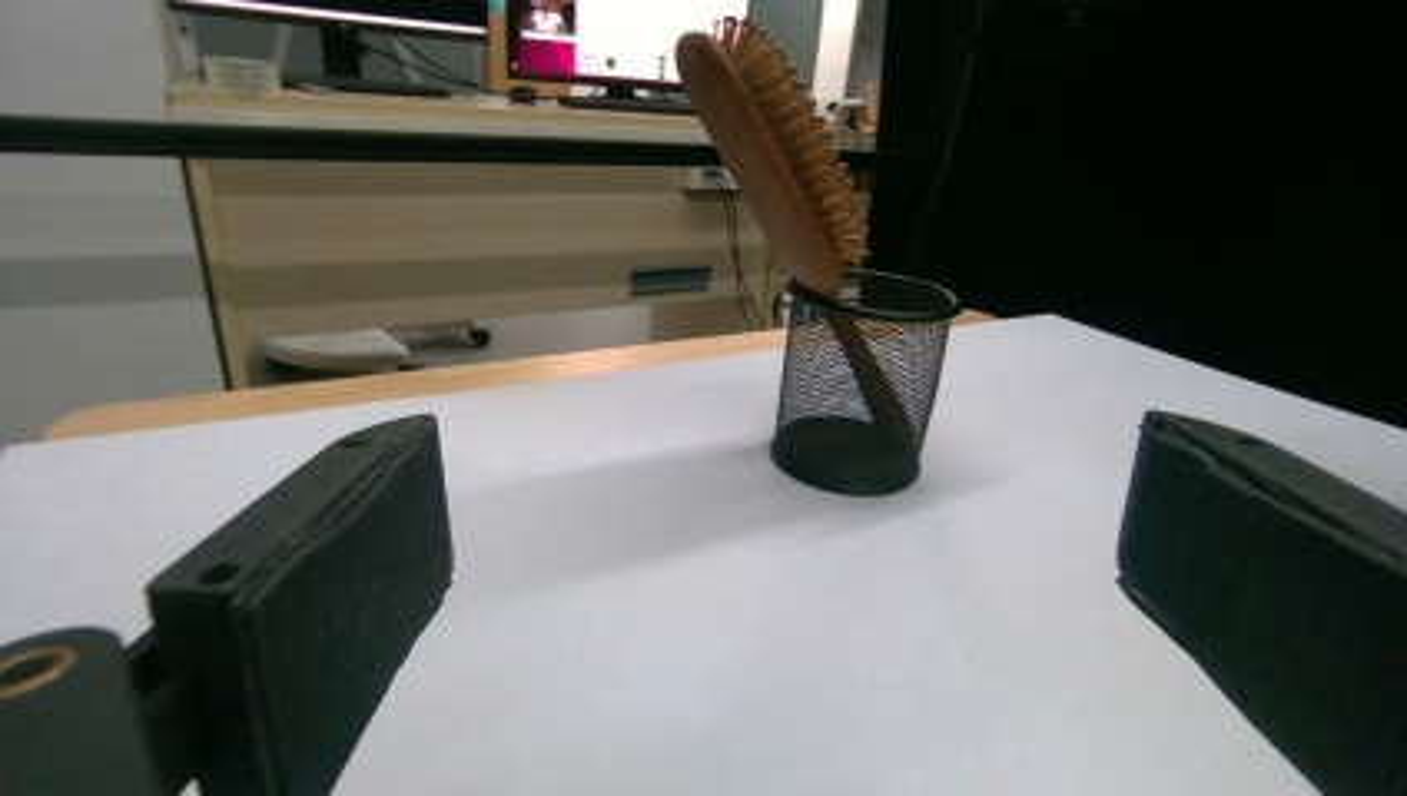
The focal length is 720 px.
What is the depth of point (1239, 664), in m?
0.077
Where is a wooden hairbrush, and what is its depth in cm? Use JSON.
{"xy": [748, 97], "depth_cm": 28.3}
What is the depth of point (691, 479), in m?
0.372
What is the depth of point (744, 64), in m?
0.287
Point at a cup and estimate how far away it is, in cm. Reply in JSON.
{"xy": [867, 336], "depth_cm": 33.8}
